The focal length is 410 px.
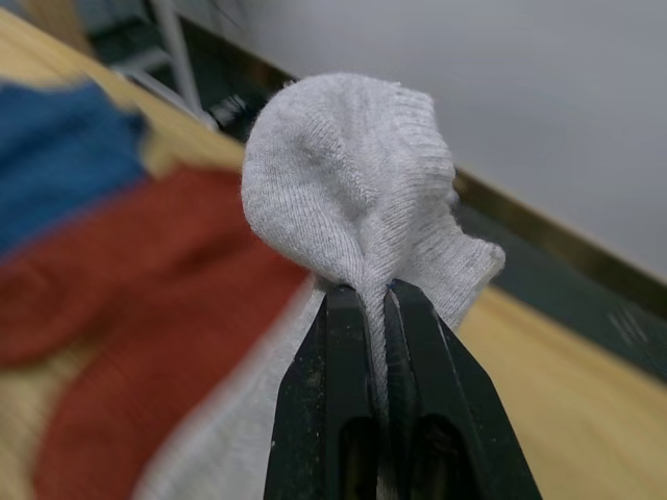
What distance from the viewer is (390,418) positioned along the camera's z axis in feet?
0.228

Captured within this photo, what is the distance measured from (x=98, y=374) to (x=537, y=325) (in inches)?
9.59

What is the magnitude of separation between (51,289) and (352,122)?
20.4cm

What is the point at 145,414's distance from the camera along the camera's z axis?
0.188 meters

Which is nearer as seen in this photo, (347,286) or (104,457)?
(347,286)

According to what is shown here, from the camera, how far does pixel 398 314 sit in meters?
0.080

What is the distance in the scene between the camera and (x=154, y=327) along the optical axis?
8.41 inches

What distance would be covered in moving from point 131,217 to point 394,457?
0.242 meters

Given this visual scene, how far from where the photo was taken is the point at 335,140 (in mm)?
101

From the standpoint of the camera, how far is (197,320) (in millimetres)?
219

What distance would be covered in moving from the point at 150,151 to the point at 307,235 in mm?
243

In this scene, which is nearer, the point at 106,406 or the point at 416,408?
the point at 416,408

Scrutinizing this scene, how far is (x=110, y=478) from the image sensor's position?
0.172m

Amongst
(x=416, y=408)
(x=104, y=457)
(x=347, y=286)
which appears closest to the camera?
(x=416, y=408)

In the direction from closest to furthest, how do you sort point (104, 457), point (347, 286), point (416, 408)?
point (416, 408) < point (347, 286) < point (104, 457)

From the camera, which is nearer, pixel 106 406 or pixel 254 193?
pixel 254 193

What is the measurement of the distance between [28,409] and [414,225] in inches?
8.49

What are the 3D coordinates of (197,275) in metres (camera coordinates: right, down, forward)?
(-0.080, 0.016, 0.239)

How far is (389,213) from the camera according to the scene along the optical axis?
0.315ft

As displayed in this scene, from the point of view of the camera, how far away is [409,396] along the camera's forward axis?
0.064m

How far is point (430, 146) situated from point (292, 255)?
4.4 cm

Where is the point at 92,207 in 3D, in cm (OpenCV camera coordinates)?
(-15.6, -2.6, 25.9)

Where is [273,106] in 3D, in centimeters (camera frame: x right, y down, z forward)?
(-1.6, -3.7, 10.7)
